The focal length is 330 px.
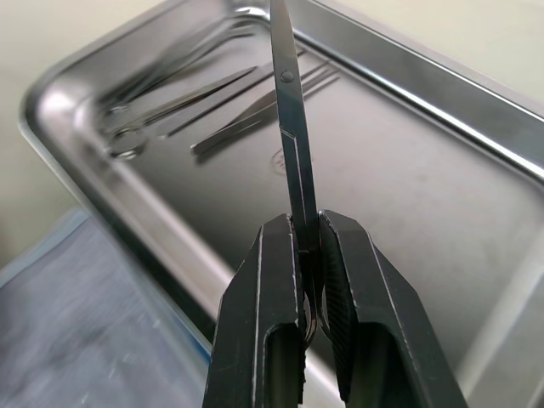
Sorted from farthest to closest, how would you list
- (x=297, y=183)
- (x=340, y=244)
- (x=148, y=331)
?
1. (x=148, y=331)
2. (x=297, y=183)
3. (x=340, y=244)

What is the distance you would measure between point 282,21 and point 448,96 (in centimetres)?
12.5

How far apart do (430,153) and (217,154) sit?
12.5 cm

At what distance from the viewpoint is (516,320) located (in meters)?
0.152

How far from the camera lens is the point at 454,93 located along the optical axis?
0.185 metres

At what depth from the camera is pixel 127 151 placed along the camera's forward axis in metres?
0.205

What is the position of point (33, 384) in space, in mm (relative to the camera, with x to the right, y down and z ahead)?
(-108, 83, 150)

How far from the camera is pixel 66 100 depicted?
0.199m

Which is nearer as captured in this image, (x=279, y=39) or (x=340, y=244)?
(x=340, y=244)

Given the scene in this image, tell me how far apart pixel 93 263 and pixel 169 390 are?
7.7 centimetres

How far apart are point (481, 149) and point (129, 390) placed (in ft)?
0.718

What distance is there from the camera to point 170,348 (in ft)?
0.516

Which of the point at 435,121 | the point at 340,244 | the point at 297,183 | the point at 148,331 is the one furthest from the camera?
the point at 435,121

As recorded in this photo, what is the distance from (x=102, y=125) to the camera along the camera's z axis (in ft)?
0.689

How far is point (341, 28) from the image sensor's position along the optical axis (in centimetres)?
21.4

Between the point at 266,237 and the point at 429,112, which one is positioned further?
the point at 429,112

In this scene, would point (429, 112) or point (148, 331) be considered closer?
point (148, 331)

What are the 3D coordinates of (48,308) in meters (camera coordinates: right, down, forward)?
(-0.114, 0.054, 0.167)

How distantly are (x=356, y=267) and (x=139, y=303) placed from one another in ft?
0.447

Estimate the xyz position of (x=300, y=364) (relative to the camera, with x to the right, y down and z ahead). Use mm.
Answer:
(5, 30, 62)

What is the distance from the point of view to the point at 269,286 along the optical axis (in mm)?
64

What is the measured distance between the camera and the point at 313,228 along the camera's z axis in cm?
9.0

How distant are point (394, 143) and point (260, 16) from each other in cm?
13.5
